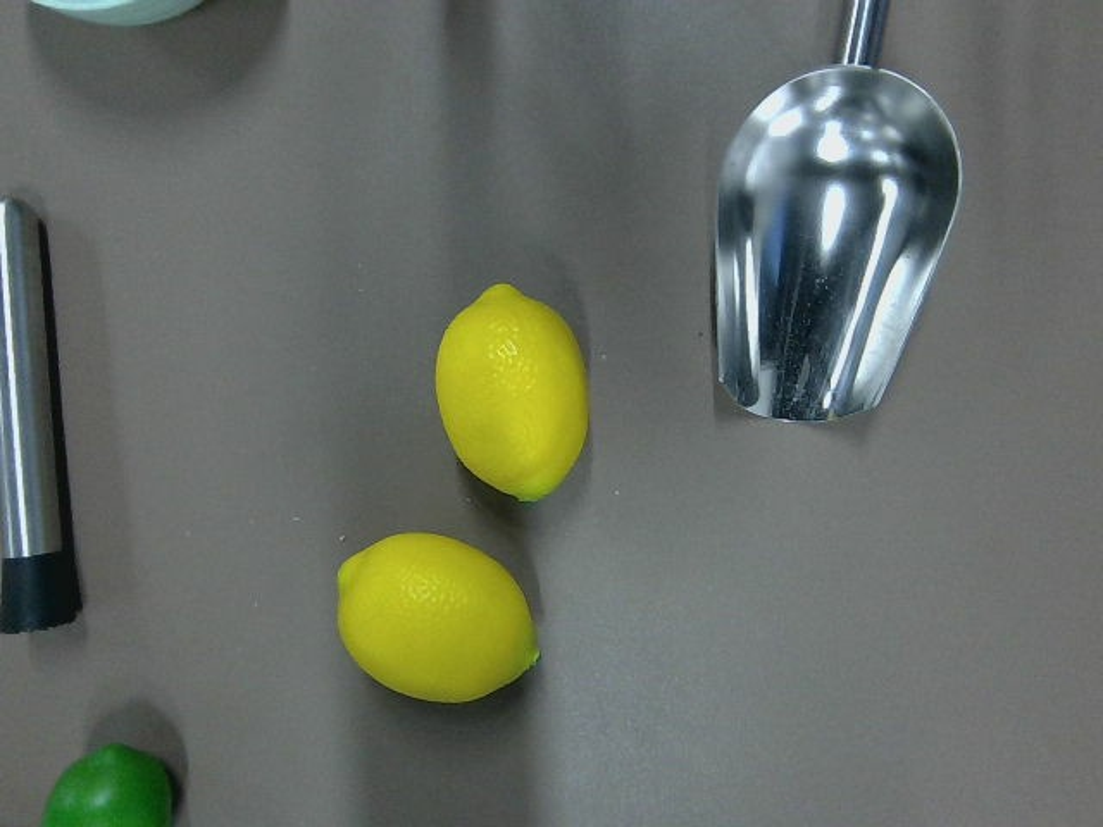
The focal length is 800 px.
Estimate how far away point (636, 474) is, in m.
0.37
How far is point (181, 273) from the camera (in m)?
0.39
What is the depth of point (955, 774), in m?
0.36
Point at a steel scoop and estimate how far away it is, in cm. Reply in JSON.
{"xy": [840, 176], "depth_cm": 33.3}
